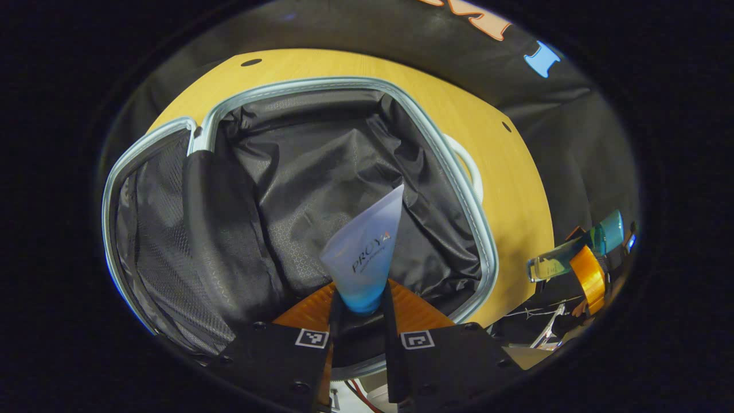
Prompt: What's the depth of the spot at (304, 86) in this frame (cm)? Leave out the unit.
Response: 14.6

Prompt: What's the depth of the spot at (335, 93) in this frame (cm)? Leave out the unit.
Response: 17.1

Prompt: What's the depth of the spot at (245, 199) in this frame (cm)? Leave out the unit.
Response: 14.3

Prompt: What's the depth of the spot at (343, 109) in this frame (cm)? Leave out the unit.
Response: 19.5

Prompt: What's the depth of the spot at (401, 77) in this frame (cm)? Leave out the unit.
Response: 32.8

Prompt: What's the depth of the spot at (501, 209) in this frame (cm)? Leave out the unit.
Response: 29.3

